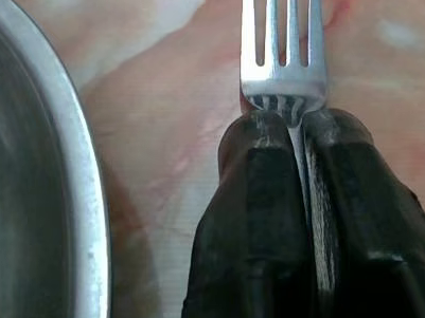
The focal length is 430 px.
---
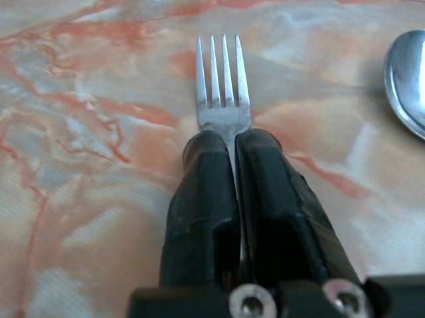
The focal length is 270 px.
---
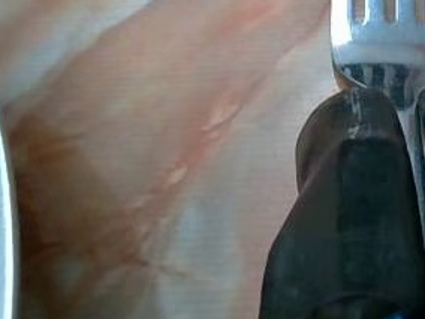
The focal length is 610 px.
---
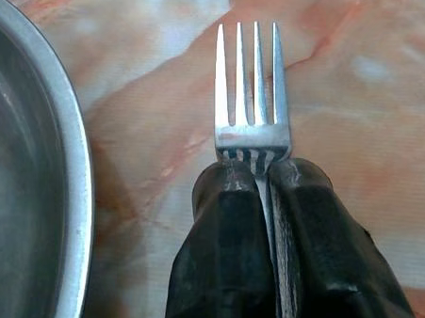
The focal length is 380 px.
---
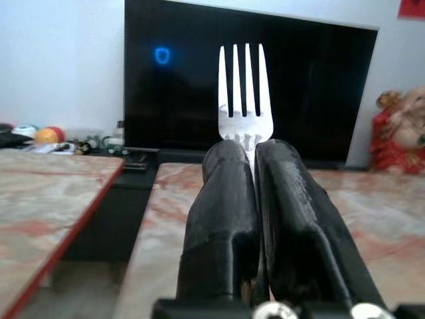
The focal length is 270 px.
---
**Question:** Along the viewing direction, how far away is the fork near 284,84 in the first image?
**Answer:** 12.2 cm

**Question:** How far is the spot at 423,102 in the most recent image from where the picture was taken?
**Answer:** 113.0 cm

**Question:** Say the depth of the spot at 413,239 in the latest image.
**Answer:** 46.5 cm

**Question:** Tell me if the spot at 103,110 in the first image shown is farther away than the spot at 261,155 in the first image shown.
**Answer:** Yes

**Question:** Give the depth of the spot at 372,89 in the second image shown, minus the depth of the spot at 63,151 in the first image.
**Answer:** 5.1 cm

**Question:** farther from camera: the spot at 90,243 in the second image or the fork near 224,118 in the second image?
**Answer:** The fork near 224,118 in the second image

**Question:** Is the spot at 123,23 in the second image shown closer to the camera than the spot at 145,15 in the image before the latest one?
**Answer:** No

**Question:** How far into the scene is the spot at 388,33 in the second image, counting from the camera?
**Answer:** 15.3 cm

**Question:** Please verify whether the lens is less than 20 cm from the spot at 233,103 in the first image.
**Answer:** Yes

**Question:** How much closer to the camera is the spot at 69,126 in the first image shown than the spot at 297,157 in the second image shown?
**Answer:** 3.0 cm

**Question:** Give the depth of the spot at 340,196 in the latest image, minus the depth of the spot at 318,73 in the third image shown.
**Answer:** 52.3 cm

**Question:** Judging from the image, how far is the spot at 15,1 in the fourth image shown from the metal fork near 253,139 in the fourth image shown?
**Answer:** 11.5 cm

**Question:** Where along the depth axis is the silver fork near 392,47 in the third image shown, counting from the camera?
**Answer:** 11.3 cm

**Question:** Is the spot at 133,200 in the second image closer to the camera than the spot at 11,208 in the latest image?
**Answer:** Yes

